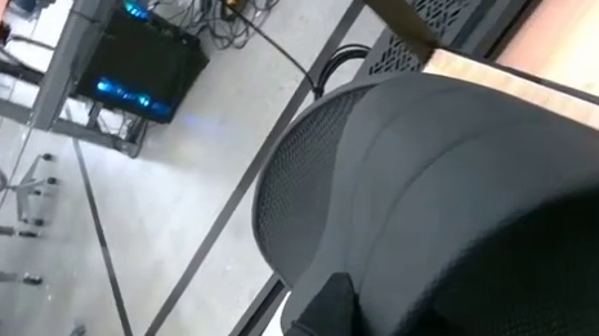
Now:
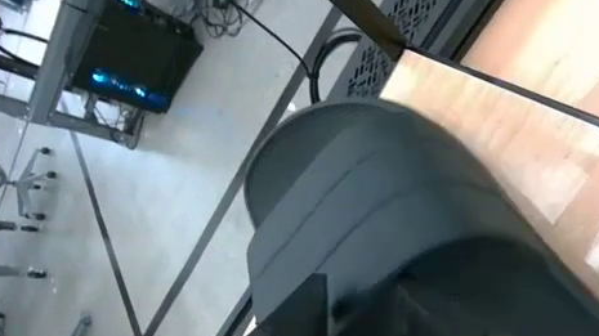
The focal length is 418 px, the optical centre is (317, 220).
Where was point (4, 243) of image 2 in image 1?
[1, 249]
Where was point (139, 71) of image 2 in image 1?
[144, 80]
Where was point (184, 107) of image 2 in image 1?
[188, 118]
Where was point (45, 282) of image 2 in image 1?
[40, 289]
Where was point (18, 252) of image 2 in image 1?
[15, 258]
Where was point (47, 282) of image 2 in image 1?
[42, 289]
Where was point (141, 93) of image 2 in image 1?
[144, 102]
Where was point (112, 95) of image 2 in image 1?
[116, 104]
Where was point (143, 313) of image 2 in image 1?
[138, 324]
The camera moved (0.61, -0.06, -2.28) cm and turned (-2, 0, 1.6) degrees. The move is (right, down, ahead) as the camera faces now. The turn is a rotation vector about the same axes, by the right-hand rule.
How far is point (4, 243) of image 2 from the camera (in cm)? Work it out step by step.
In image 1: (1, 249)
Lens distortion: small
Without the rotation = (1, 249) rotated by (2, 0, -1.6) degrees = (2, 243)
Shift in x = 2 - 4 = -2 px, too small to triangulate
Depth by eye ≈ 417.5 cm
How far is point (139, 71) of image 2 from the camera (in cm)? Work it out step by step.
In image 1: (144, 80)
Lens distortion: small
Without the rotation = (144, 80) rotated by (2, 0, -1.6) degrees = (138, 69)
Shift in y = 69 - 71 = -2 px, too small to triangulate
Depth by eye ≈ 209.3 cm
